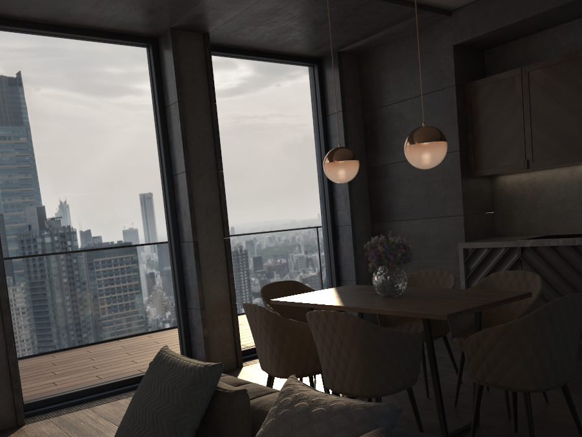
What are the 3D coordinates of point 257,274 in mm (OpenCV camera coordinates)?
(-337, 563, 5689)

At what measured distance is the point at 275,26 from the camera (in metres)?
5.20

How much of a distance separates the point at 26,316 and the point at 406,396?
294 cm

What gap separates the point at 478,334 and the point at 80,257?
3261mm

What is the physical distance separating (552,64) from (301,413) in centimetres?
419

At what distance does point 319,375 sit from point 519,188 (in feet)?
8.61

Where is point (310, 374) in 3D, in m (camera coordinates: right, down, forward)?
(0.11, 0.91, 3.24)

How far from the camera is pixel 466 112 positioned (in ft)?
18.0

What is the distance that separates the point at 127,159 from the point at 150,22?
1.12m

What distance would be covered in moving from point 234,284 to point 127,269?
96 cm

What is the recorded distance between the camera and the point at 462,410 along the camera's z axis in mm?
3515

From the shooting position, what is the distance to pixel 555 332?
257cm

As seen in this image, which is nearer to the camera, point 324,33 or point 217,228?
point 217,228

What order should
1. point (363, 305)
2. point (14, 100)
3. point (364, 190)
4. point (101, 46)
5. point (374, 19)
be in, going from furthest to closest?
point (364, 190)
point (374, 19)
point (101, 46)
point (14, 100)
point (363, 305)

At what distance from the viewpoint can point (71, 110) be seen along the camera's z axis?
15.4 feet

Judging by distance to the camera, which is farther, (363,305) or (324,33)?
(324,33)

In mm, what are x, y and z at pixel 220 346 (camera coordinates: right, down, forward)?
(-642, 1159, 5056)

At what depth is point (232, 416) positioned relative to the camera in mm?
2009

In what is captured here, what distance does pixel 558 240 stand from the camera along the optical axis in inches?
181

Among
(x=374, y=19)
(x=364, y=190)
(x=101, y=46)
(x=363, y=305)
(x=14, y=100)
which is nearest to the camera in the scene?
(x=363, y=305)

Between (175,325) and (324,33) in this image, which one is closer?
(175,325)

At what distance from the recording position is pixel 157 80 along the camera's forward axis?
16.8ft

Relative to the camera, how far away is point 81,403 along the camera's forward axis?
14.5ft
